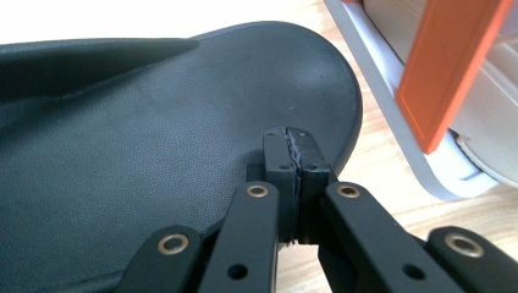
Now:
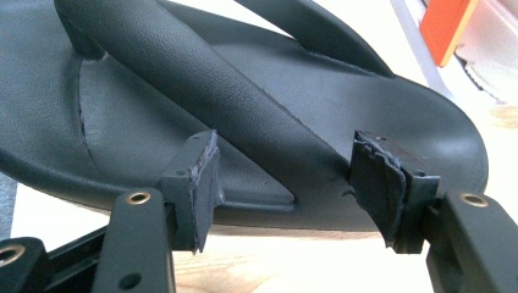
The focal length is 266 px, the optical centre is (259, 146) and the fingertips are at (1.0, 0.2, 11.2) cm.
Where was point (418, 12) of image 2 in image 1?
[391, 71]
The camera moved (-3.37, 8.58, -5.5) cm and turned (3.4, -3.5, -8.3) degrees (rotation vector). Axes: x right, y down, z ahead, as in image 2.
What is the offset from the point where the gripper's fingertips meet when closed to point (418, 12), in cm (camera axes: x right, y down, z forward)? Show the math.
In image 1: (391, 71)
Lens distortion: small
Without the rotation = (391, 71) rotated by (-3.4, 3.5, 8.3) degrees = (419, 107)
Parallax in y = 107 − 12 = 95 px
Pixels from centre = 107 − 146 = -39 px
Depth = (focal length × move down − pixels from centre × move ahead) ÷ parallax = (266 × 8.58 − (-39) × (-5.5)) ÷ 95 = (2282.28 − 214.5) ÷ 95 = 2067.78 ÷ 95 = 21.8 cm
Right of the camera ≈ 13.2 cm
Down from the camera ≈ -11.1 cm
Offset = (right, down, depth) − fingertips = (13.2, -11.1, 21.8) − (1.0, 0.2, 11.2) = (12.2, -11.3, 10.6) cm
Is that point where the fingertips would close? no
